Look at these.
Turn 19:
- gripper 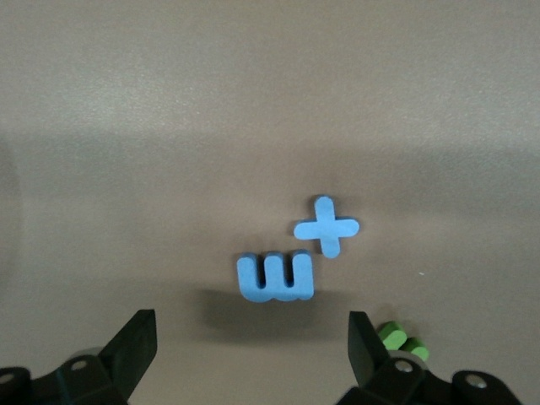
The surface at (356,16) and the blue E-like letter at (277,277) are 5 inches apart.
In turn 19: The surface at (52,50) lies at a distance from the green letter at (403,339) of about 9 inches.
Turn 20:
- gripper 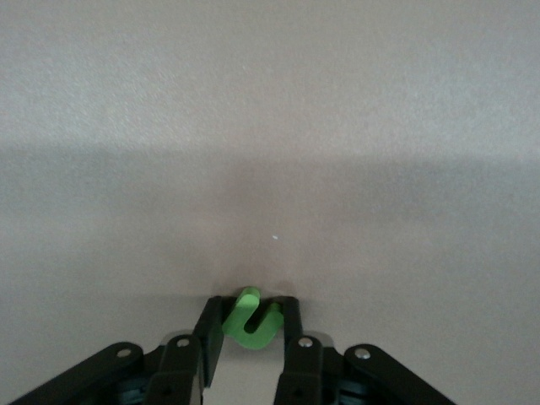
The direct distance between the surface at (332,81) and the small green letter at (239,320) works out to 4 inches.
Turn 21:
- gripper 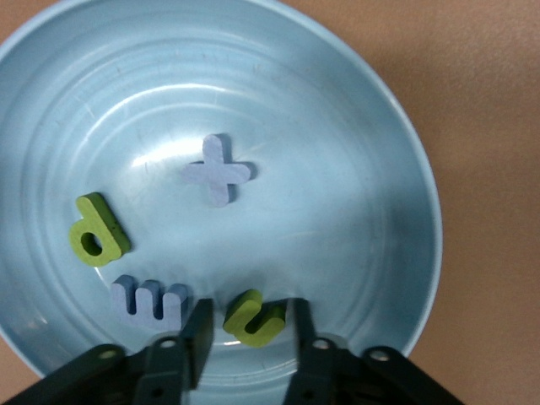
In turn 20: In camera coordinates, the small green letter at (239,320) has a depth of 6 inches.
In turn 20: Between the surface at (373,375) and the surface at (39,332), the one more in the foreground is the surface at (373,375).
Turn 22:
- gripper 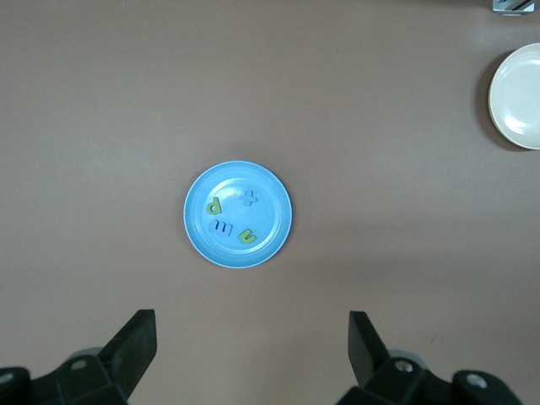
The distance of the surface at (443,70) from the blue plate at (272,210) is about 17 inches.
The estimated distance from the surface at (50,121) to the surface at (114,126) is 5 inches.
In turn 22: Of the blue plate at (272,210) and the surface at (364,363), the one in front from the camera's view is the surface at (364,363).
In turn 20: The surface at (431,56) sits 5 inches from the camera.
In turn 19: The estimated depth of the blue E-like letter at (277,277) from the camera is 6 inches.
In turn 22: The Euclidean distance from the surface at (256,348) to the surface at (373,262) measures 11 inches.
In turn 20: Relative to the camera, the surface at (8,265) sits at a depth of 6 inches.
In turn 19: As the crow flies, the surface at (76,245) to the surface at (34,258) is 1 inch.
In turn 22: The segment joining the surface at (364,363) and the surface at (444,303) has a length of 25 inches.
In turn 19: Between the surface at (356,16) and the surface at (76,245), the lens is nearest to the surface at (356,16).
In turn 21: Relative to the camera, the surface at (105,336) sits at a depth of 7 inches.
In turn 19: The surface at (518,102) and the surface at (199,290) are 7 inches apart.
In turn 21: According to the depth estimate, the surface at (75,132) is 6 inches from the camera.
